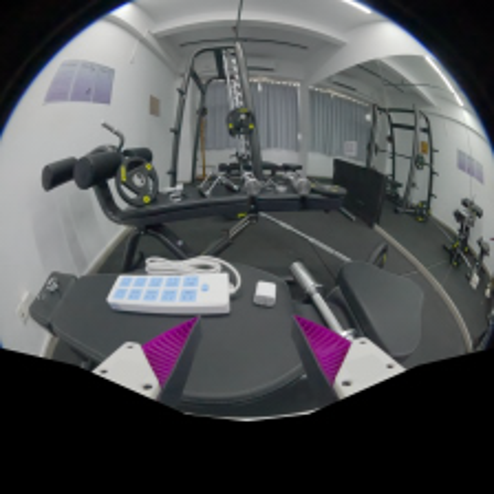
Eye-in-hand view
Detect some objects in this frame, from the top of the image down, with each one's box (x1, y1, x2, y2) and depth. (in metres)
1. gray curtain: [205, 82, 300, 150]; 3.531 m
2. gray curtain: [309, 90, 370, 161]; 3.701 m
3. black weight bench: [42, 148, 346, 271]; 0.513 m
4. black weight plate: [115, 157, 159, 207]; 0.787 m
5. black flat panel: [333, 159, 386, 227]; 2.054 m
6. white power strip: [106, 273, 229, 315]; 0.385 m
7. white charger adapter: [254, 282, 276, 307]; 0.401 m

